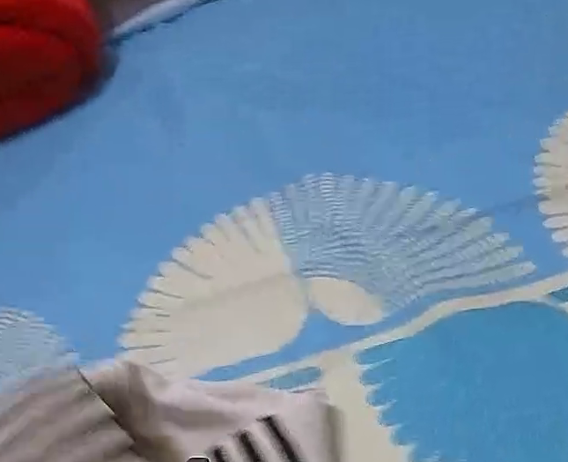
> Give me the range from the camera to the spot at 66,199. Measure in inches.
22.2 inches
> How far off is the spot at 457,247 from whoever took this picture (inches)?
15.2 inches
> is the spot at 20,49 nearer to camera compared to the spot at 176,257
(Y/N)
N
> Can you see whether the spot at 180,6 or the spot at 297,387 is farther from the camera?
the spot at 180,6
> how about the spot at 210,50, is it farther than 20 inches from the camera
(Y/N)
Y
> So how far is the spot at 20,49 from the spot at 180,6 (inches)?
9.3 inches
